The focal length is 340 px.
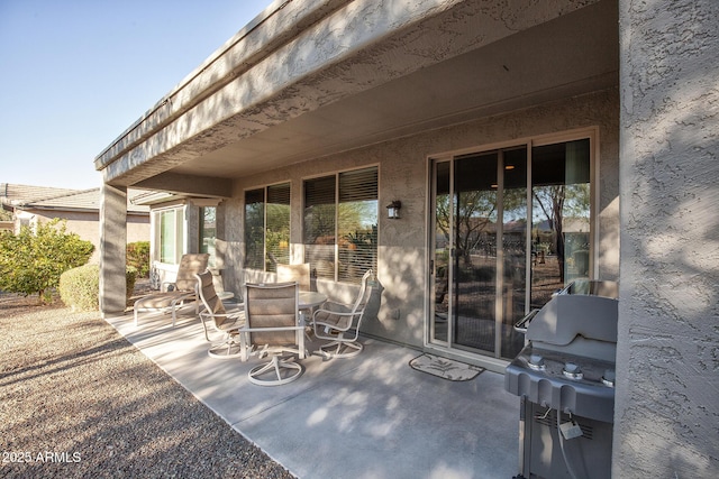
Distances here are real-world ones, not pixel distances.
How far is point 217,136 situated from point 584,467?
370 cm

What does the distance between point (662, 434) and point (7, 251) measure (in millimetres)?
10367

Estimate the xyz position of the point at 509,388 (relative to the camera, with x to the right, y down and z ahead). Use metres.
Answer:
(0.70, 0.70, 1.57)

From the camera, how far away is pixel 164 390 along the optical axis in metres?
3.45

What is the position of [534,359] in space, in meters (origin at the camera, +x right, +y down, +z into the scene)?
(0.82, 0.56, 1.58)

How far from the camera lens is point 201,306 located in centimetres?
727

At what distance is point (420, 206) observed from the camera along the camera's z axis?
15.0 ft

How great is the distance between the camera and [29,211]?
42.9 feet

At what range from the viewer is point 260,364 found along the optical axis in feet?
13.5

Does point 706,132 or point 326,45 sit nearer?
point 706,132

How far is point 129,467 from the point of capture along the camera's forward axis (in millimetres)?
2303

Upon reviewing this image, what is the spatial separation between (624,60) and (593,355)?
1.30 meters

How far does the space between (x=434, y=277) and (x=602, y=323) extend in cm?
295

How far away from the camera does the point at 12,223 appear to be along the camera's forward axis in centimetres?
1944

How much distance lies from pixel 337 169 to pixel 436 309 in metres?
2.84

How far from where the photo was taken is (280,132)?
4.71 meters

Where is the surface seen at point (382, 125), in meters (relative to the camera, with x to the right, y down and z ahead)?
(0.30, -1.48, 4.36)

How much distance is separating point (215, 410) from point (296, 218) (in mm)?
4004

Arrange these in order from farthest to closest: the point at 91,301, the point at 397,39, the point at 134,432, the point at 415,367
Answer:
the point at 91,301 > the point at 415,367 > the point at 134,432 > the point at 397,39

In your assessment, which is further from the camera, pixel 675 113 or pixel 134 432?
pixel 134 432

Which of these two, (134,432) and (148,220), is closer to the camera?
(134,432)

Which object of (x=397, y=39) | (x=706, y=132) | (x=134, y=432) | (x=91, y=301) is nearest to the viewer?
(x=706, y=132)

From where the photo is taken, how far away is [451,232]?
14.4 ft
